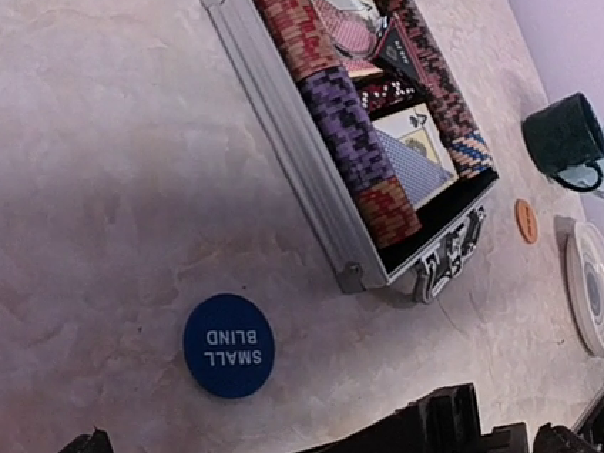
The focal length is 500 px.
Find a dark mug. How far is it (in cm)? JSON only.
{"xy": [564, 137], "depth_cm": 54.8}
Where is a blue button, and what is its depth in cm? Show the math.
Pixel: (230, 344)
Opposite edges: (229, 294), (229, 398)
Size in pixels = 398 − 294 = 104 px
Actual size ≈ 4.9 cm
Depth = focal length × actual size ÷ size in pixels = 500 × 4.9 ÷ 104 = 23.6 cm
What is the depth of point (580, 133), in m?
0.533
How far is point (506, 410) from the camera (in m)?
0.381
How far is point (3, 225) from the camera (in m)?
0.170
